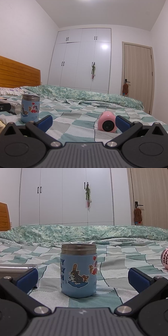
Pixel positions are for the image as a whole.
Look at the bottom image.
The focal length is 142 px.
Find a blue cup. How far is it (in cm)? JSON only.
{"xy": [78, 270], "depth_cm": 26.8}
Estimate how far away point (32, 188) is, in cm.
242.0
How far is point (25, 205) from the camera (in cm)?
244.0
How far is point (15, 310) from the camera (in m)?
0.055
